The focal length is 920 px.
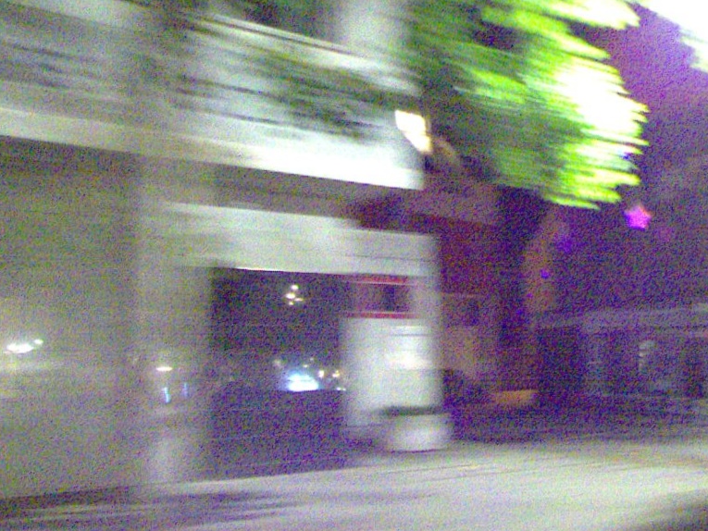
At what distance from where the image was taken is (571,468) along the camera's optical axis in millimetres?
10327

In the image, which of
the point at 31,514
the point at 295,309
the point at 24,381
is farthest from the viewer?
the point at 295,309

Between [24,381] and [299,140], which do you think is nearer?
[24,381]

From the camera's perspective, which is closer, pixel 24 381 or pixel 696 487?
pixel 696 487

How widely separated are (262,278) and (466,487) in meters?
3.42

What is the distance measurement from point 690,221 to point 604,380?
917 cm

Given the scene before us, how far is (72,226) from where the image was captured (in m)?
9.90

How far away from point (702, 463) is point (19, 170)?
816 centimetres

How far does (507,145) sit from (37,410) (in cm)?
528

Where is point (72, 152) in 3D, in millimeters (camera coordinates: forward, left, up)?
(9407, 2636, 1023)

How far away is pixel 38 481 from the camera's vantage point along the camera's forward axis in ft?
31.1

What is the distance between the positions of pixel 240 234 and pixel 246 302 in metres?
0.78

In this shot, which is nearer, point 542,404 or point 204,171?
point 204,171

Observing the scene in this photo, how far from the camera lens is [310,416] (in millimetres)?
10919

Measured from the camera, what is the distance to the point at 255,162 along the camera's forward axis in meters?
9.98

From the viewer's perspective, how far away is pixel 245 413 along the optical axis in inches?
413

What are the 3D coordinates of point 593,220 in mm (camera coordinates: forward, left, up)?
(24174, -6449, 1172)

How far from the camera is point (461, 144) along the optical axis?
30.1ft

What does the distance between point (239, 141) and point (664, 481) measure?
5.60 meters

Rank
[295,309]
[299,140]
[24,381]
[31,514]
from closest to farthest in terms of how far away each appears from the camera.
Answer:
1. [31,514]
2. [24,381]
3. [299,140]
4. [295,309]

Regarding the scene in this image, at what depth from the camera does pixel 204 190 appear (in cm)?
1072

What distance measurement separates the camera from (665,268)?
19909mm

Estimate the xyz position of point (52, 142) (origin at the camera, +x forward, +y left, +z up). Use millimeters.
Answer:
(8988, 2695, 1060)
